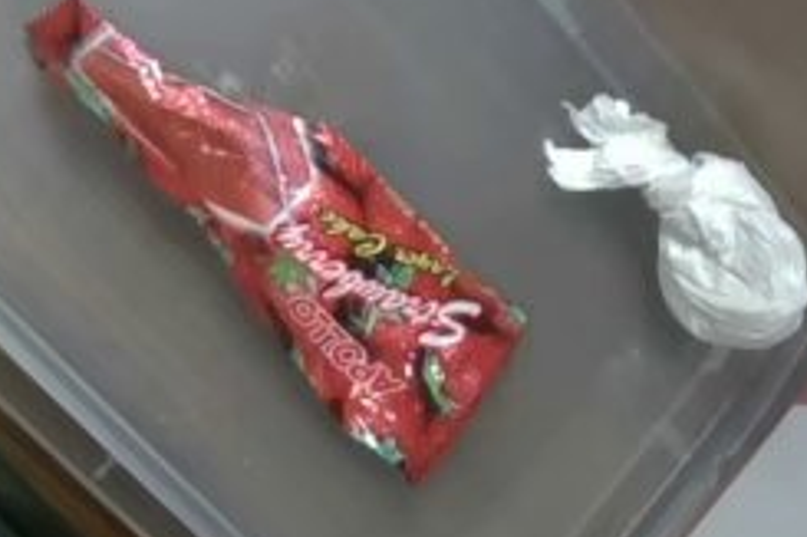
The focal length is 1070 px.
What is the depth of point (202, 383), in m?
0.26
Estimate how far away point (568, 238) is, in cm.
28.7
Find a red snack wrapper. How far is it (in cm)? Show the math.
Location: (400, 327)
Edges: (63, 1), (473, 411)
Size in pixels = √((473 − 63)² + (411 − 1)²) = 580 px
Physical size ≈ 13.5 cm
Depth = focal length × physical size ÷ size in pixels = 1070 × 13.5 ÷ 580 = 24.9 cm
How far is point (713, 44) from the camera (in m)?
0.27
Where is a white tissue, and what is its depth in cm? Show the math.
Location: (736, 288)
Edges: (588, 106), (791, 331)
Size in pixels = √((791 − 588)² + (331 − 106)²) = 303 px
Physical size ≈ 7.8 cm
Depth = focal length × physical size ÷ size in pixels = 1070 × 7.8 ÷ 303 = 27.5 cm
